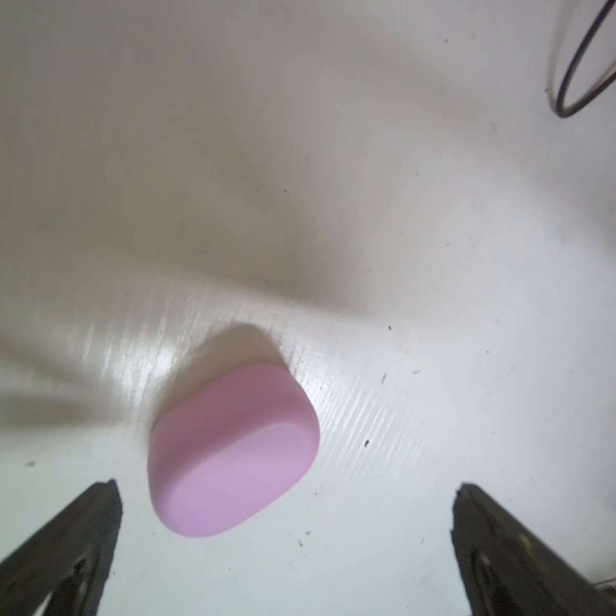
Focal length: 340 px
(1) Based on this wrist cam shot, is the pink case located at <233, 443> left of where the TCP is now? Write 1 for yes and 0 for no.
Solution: 1
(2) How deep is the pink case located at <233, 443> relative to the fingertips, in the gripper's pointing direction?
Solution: 1.4 centimeters from the fingertips.
